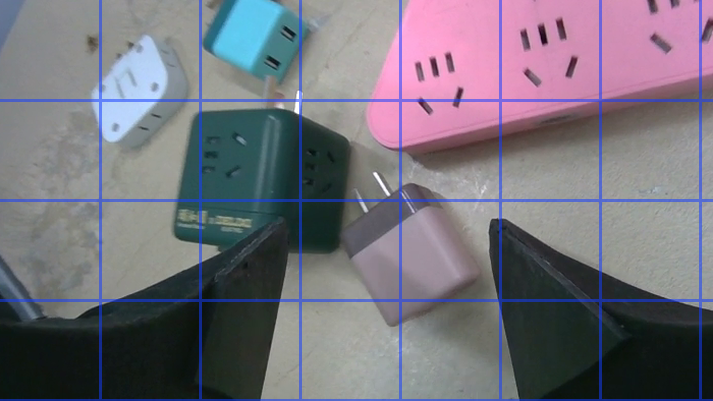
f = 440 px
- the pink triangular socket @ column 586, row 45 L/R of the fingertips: right
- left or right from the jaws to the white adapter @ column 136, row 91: left
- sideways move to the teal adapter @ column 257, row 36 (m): left: 0.07
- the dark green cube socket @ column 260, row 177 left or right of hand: left
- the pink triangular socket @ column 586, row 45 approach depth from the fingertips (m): 0.05
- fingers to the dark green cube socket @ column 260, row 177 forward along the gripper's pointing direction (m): 0.03
